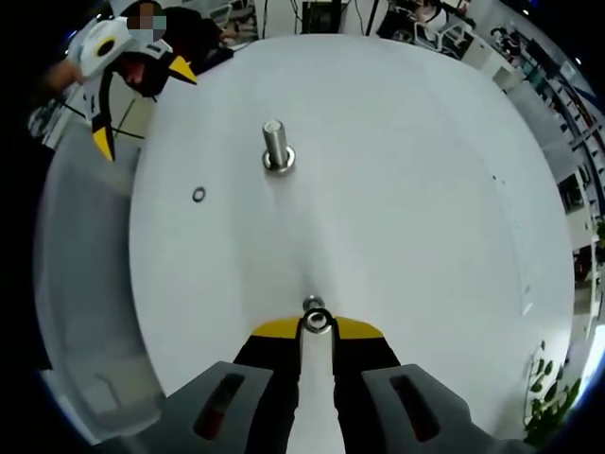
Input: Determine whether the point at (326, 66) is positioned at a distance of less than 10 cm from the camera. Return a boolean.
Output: False
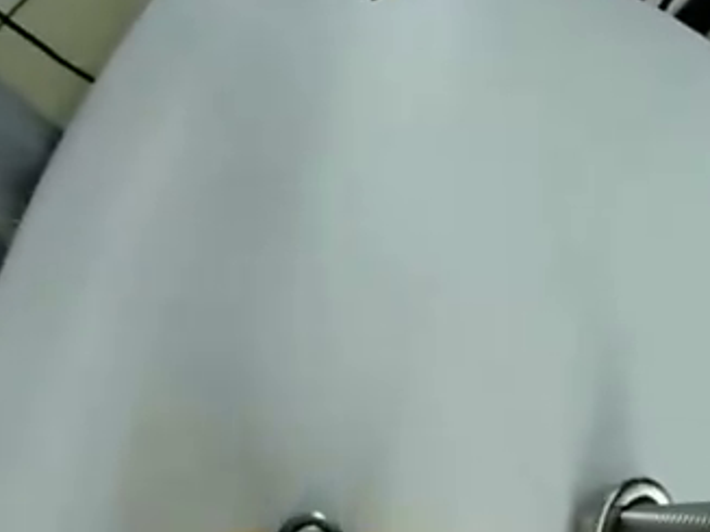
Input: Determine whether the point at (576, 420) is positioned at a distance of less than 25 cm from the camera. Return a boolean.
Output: True
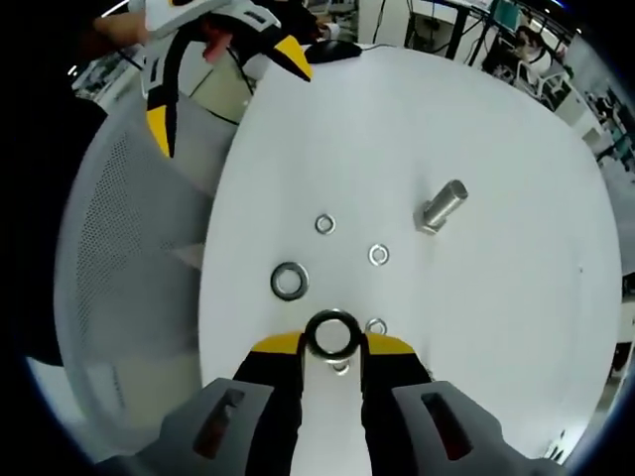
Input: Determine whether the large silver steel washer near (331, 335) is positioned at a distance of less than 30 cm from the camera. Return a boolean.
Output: True
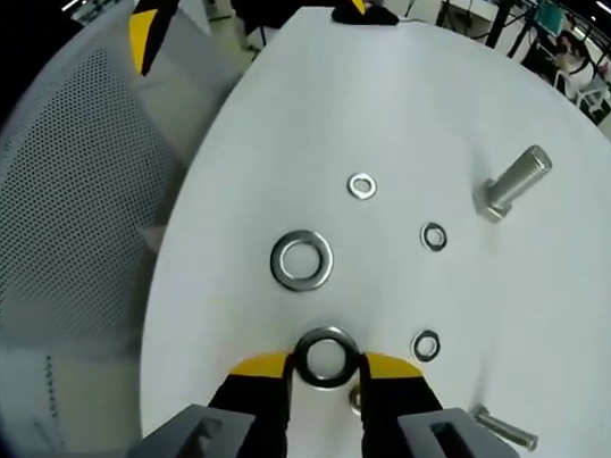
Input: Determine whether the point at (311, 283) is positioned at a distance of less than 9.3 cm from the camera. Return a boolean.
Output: False
